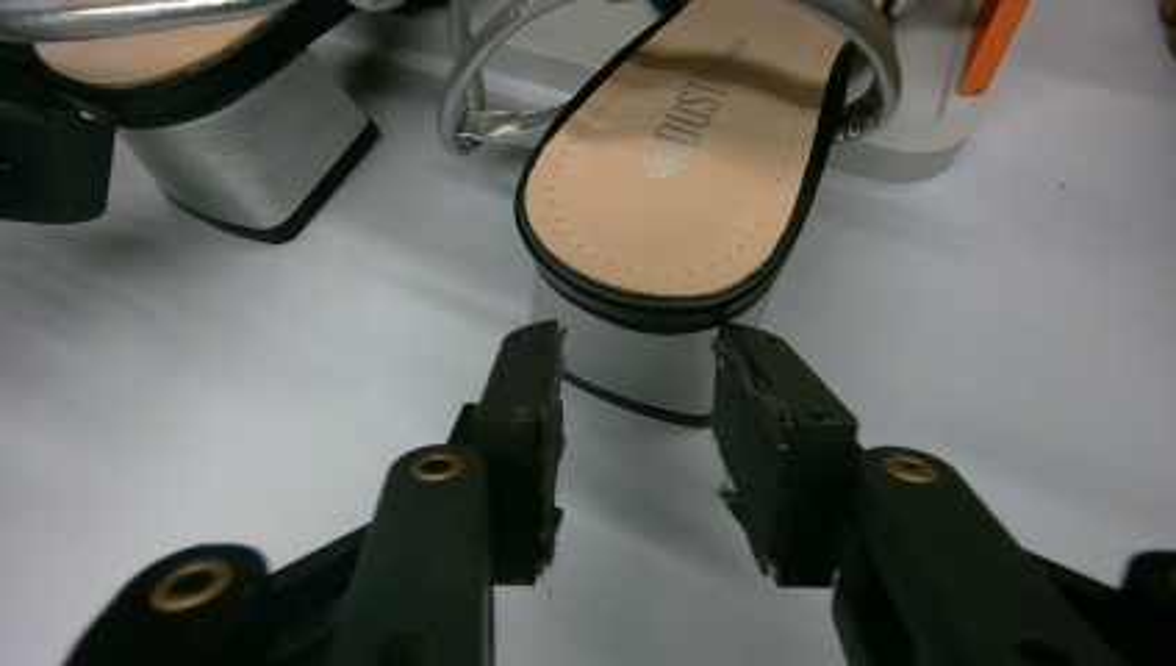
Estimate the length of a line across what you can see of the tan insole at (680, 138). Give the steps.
Physical size ~ 4.6 cm
Edges: (582, 106), (801, 178)
Size in pixels = sqrt((801 - 582)**2 + (178 - 106)**2) = 231 px
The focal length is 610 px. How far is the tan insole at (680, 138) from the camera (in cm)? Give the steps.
Distance from the camera = focal length * physical size / size in pixels = 610 * 4.6 / 231 = 12.1 cm
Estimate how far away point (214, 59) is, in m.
0.135
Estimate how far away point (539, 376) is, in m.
0.078
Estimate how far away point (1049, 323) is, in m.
0.152
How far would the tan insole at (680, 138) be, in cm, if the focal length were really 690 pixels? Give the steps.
Distance from the camera = focal length * physical size / size in pixels = 690 * 4.6 / 231 = 13.7 cm
